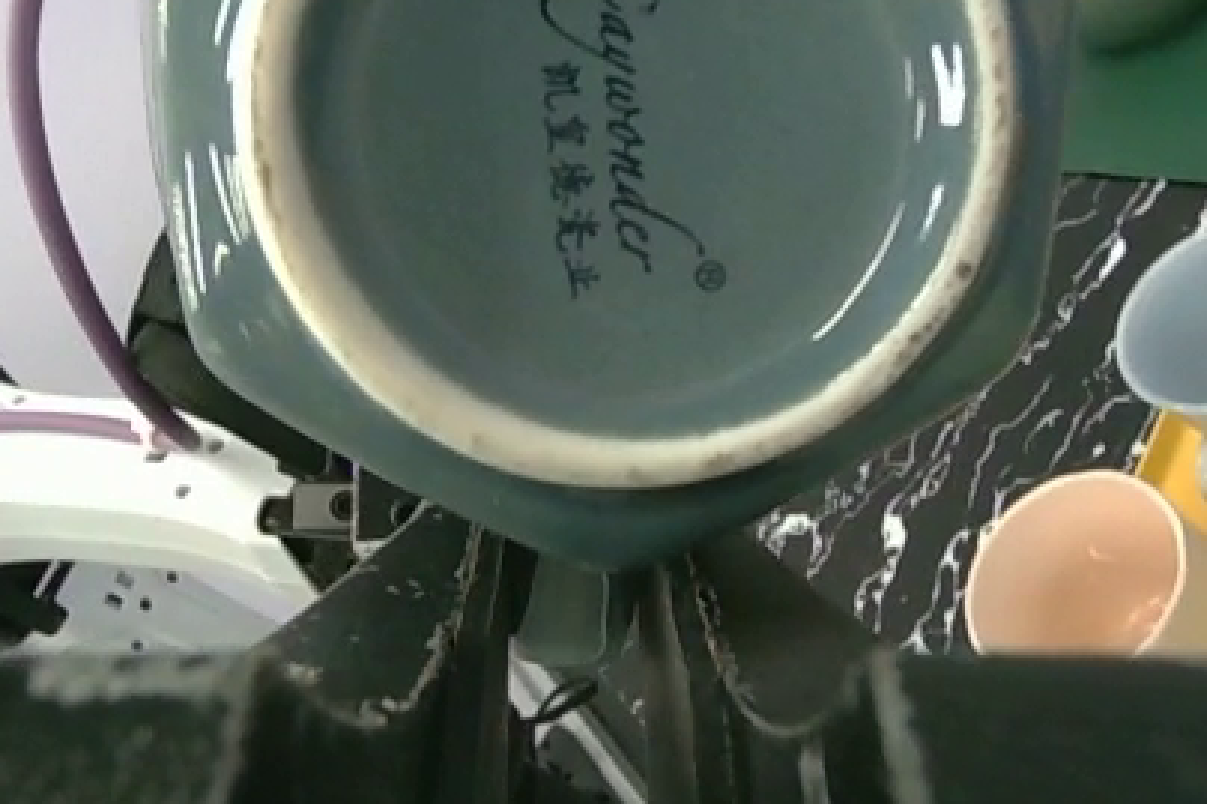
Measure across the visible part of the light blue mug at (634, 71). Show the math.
Physical span: about 6.2 cm
Endpoints: (150, 21), (1060, 115)
Span in the image = sqrt((1060 - 150)^2 + (115 - 21)^2) = 915 px
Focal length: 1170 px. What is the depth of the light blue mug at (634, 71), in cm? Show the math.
Distance = focal length * physical span / span in the image = 1170 * 6.2 / 915 = 7.9 cm
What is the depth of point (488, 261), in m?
0.080
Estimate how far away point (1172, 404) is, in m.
0.420
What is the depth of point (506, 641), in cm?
8.6
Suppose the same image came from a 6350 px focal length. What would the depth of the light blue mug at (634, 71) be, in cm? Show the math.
Distance = focal length * physical span / span in the image = 6350 * 6.2 / 915 = 43.0 cm
